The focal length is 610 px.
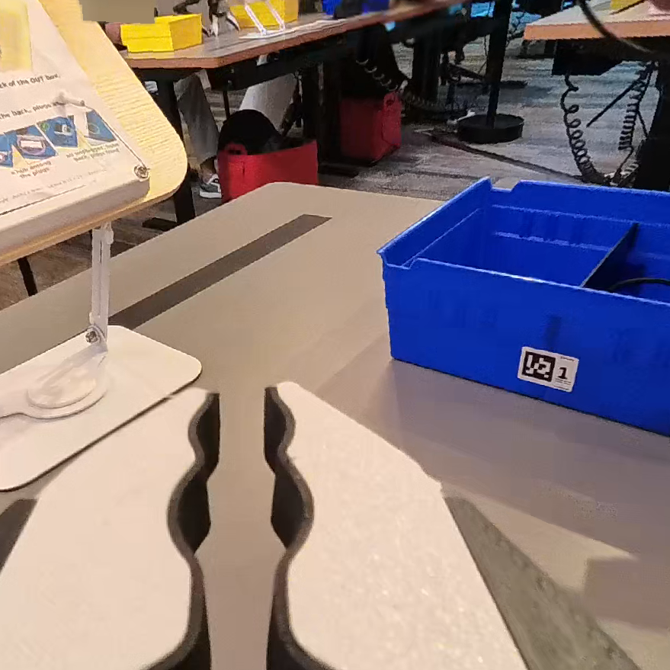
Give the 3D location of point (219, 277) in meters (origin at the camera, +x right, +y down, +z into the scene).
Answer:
(-0.148, -0.064, 0.756)

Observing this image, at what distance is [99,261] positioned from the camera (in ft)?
1.764

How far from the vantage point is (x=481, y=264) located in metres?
0.691

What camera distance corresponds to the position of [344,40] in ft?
10.284

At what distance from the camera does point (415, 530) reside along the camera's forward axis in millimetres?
87

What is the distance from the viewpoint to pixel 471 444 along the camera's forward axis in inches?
18.44

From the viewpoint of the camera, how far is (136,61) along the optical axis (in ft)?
8.436

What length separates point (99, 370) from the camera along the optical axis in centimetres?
55.2

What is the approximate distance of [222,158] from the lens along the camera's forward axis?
3.094 m

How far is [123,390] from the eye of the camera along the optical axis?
1.747ft
